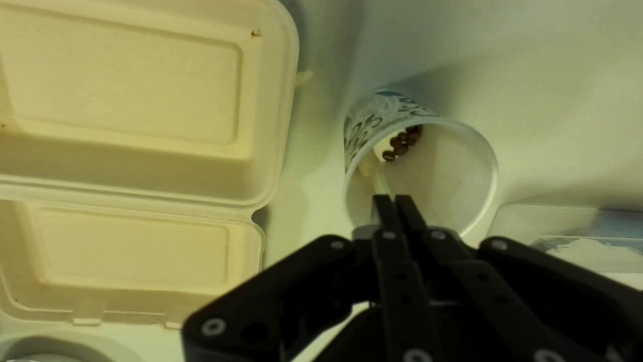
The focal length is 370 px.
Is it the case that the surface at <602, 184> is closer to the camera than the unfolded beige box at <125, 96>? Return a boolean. false
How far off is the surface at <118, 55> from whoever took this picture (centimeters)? The distance between the lens and the surface at <118, 55> is 26.2 centimeters.
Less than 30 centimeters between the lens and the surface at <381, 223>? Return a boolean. true
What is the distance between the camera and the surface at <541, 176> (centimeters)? The surface at <541, 176> appears at a camera distance of 33.9 centimeters.
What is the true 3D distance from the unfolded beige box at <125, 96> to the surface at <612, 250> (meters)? The Euclidean distance from the unfolded beige box at <125, 96> to the surface at <612, 250> measures 0.425 meters.
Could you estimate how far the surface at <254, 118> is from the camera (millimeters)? Seen from the camera, the surface at <254, 118> lies at a depth of 289 millimeters.
